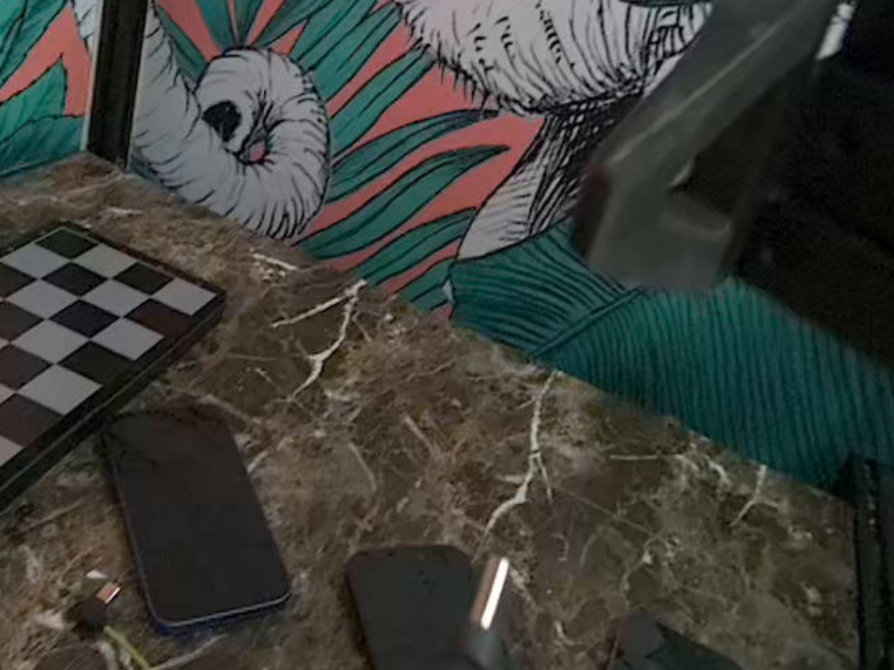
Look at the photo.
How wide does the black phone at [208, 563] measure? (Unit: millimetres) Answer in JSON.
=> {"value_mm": 69}
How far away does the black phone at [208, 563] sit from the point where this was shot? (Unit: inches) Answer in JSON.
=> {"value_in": 19}
